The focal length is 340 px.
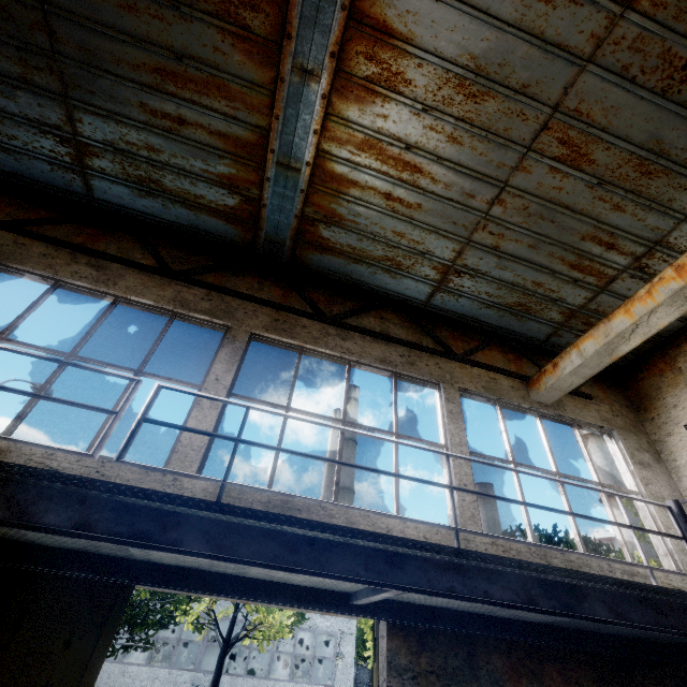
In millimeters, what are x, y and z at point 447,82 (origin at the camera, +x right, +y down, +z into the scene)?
(1488, -3754, 4934)

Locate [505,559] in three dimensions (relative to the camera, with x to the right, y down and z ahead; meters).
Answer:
(1.07, 1.43, 2.27)

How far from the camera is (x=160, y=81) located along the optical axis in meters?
5.23

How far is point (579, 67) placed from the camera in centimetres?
466

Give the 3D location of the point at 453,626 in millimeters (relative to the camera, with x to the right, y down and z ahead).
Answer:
(1219, 3133, 3805)

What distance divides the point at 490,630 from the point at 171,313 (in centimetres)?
629

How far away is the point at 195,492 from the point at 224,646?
1698cm

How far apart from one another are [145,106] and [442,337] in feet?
22.4

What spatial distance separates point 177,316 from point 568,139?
6.88m

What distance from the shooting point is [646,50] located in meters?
4.47

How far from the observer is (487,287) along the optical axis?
7.38 meters

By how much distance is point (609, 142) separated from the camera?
5242 millimetres

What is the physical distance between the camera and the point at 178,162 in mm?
6105

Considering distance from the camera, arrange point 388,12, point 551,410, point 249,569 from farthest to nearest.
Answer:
1. point 551,410
2. point 388,12
3. point 249,569

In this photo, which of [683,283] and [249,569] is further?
[683,283]

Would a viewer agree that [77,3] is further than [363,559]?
Yes

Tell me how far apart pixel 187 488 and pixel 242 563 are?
8.27ft

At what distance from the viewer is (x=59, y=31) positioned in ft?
16.0

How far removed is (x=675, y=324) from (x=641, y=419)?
2218 millimetres

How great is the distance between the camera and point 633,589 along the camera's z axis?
242 cm

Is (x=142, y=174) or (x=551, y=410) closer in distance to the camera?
(x=142, y=174)

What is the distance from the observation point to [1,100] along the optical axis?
18.3ft

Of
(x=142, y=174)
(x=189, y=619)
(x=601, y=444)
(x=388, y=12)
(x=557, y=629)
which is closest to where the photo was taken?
(x=557, y=629)
